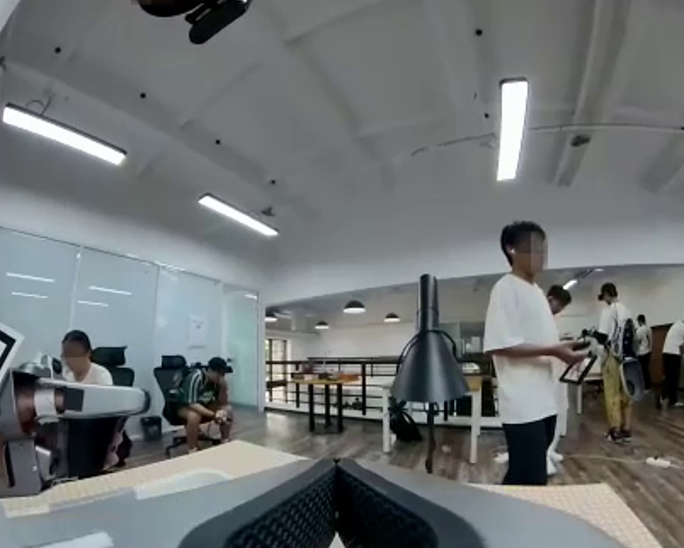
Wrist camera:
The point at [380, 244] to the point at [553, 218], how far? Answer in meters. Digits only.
2.61
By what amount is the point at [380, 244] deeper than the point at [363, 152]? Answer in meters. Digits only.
0.86
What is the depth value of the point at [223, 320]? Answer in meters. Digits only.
4.13
